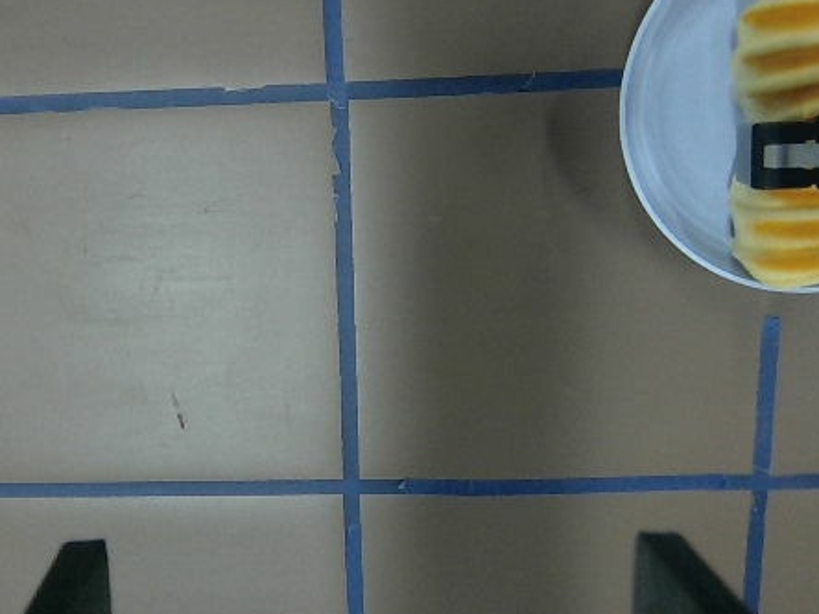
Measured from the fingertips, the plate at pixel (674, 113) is 37.4 centimetres away.
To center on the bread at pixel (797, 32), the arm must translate right.
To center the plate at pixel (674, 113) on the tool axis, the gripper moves 18.5 centimetres right and 9.4 centimetres up.
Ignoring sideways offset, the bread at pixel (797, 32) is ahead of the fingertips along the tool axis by 26.9 centimetres.
